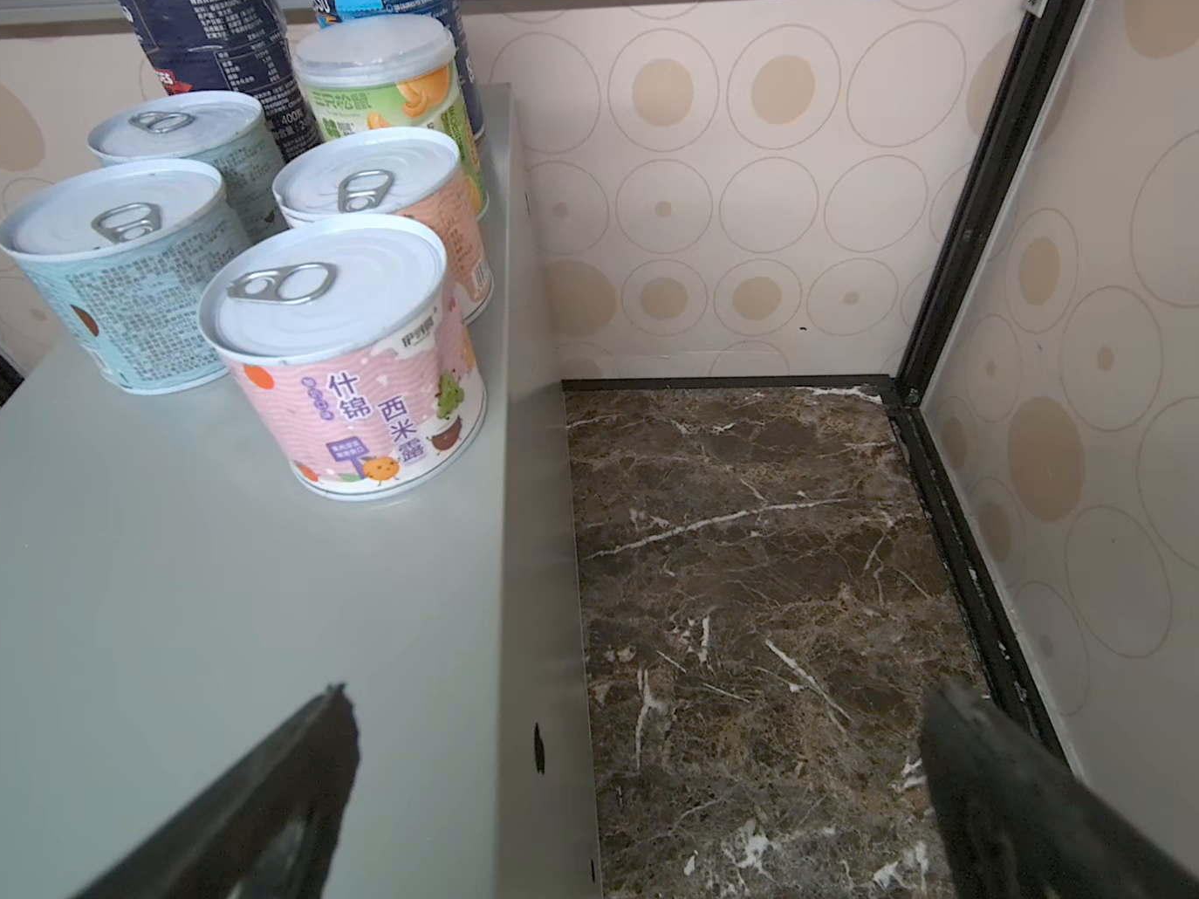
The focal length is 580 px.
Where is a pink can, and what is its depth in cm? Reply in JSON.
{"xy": [349, 355], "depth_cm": 16.8}
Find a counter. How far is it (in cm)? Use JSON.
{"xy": [122, 591], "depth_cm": 18.2}
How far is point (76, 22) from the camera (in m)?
0.516
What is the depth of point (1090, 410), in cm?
47.3
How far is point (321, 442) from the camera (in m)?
0.185
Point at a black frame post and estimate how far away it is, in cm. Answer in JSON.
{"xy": [976, 229], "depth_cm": 60.2}
